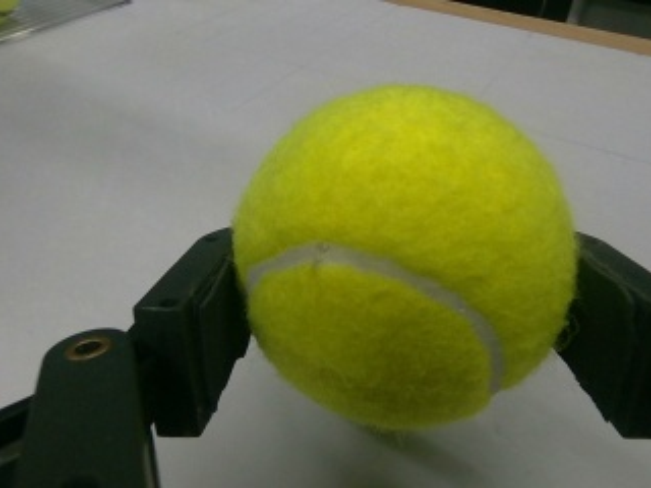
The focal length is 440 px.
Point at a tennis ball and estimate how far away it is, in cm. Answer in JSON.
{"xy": [405, 251], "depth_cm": 5.7}
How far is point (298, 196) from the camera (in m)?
0.063
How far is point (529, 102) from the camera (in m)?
0.274
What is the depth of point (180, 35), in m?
0.339
